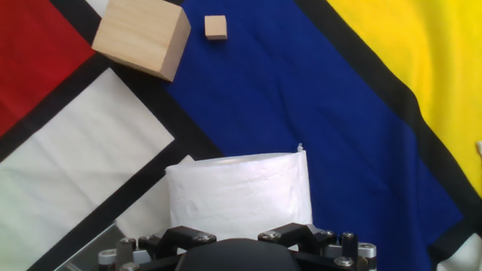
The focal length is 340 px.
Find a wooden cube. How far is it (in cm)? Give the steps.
Location: (144, 27)
Edges: (103, 17), (183, 47)
Apparent size = sqrt((183 - 103)^2 + (47 - 17)^2) = 85 px
Real size: about 7.4 cm
Distance from the camera = focal length * real size / apparent size = 340 * 7.4 / 85 = 29.6 cm
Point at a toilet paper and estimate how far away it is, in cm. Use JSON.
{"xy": [239, 195], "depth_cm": 21.8}
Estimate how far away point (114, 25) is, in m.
0.287
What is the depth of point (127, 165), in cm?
34.3
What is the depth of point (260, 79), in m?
0.348
